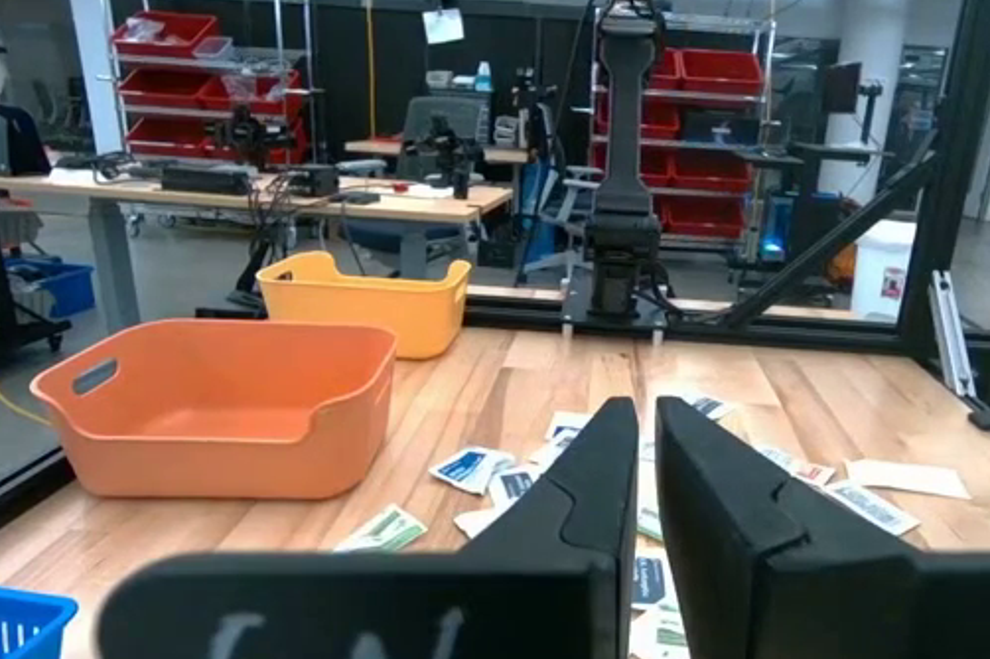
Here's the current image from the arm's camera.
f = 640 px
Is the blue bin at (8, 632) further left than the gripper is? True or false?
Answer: true
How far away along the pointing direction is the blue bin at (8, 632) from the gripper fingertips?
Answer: 0.100 meters
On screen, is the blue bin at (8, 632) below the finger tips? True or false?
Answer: true
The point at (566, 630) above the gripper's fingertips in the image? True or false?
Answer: false
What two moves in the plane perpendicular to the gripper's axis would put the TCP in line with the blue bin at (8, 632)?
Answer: left by 0.245 meters, then down by 0.150 meters
